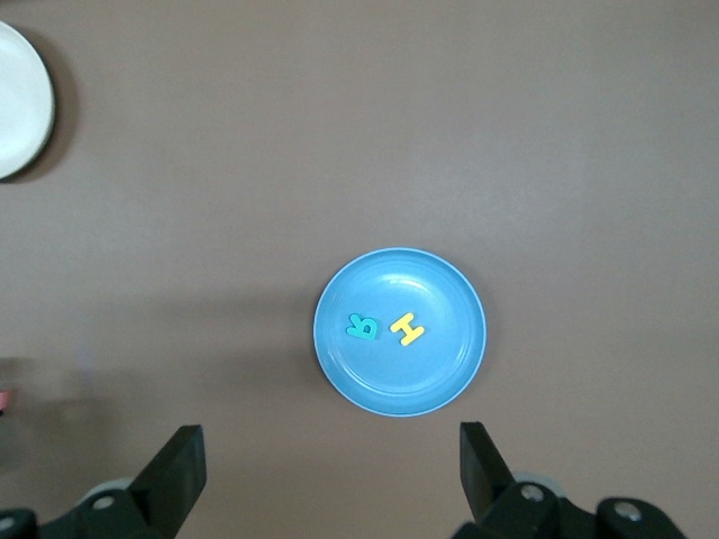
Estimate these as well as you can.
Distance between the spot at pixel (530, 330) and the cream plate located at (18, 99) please 0.690 m
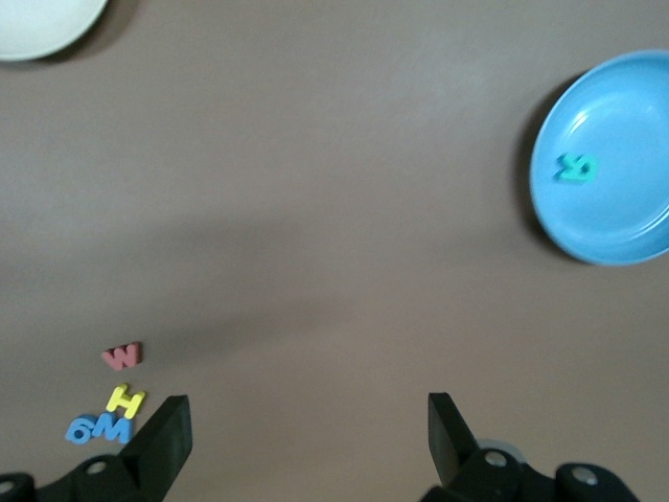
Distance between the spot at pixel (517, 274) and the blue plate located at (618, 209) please 0.118 m
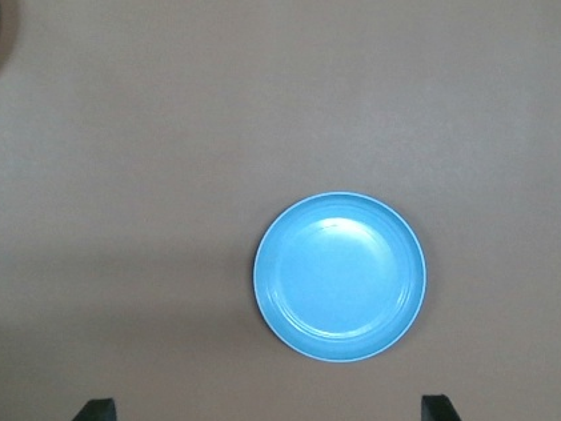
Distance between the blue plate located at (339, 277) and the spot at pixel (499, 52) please 0.324 m
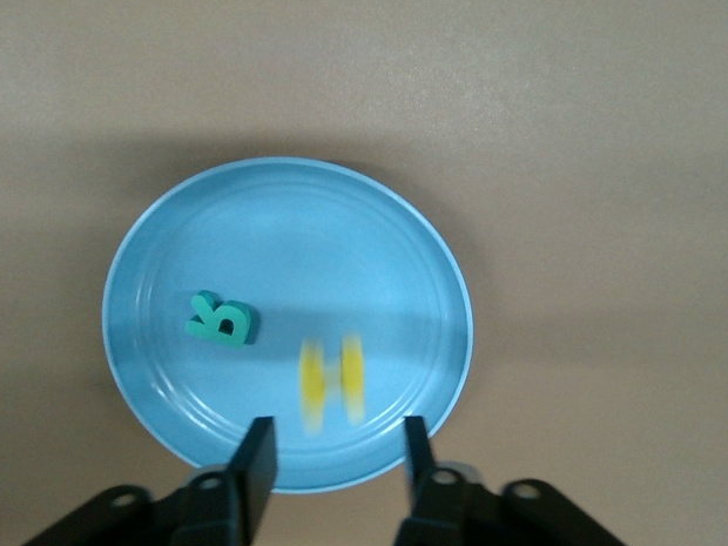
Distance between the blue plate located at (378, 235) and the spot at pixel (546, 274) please 0.101 m
